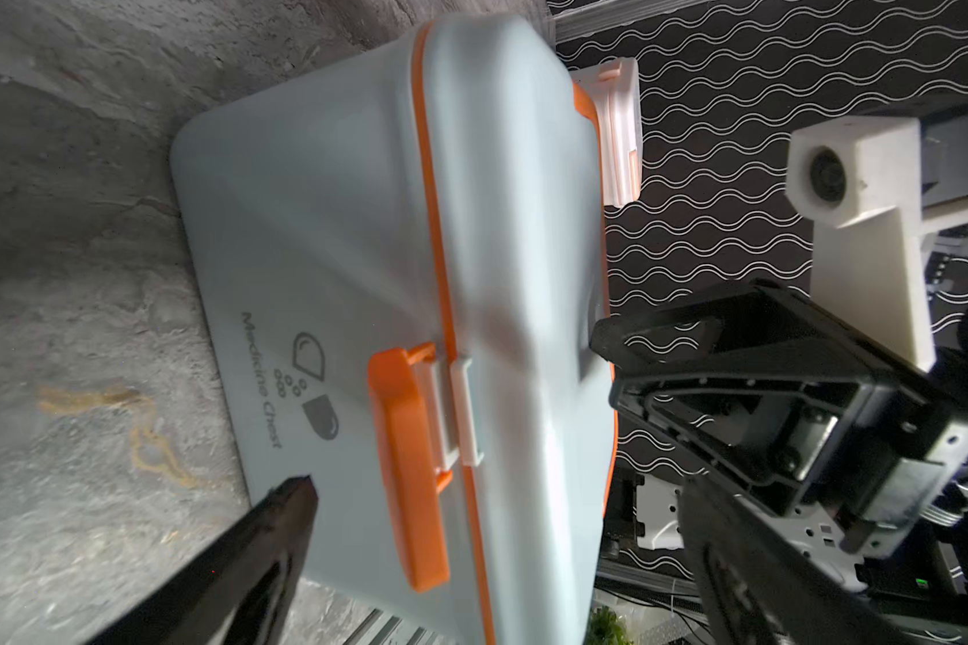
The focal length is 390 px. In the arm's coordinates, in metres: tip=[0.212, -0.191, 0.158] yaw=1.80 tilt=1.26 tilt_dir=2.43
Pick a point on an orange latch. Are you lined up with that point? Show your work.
Orange latch: at (415, 483)
Going straight down, the gripper lands at: (437, 489)
Offset right in the image ≈ -0.007 m
Offset up in the image ≈ 0.004 m
Image right, in the arm's axes = (cos(yaw), sin(yaw)) = (cos(1.80), sin(1.80)) = (-0.227, 0.974)
Image up, in the arm's axes = (-sin(yaw), cos(yaw)) = (-0.974, -0.227)
Move = offset right × image right + offset up × image up = -0.007 × (-0.227, 0.974) + 0.004 × (-0.974, -0.227) = (-0.002, -0.008) m
New position = tip + move = (0.212, -0.191) + (-0.002, -0.008) = (0.210, -0.199) m
Length of the move = √((-0.002)² + (-0.008)²) = 0.008 m
Lined up (within 0.02 m)? 0.008 < 0.02, so yes
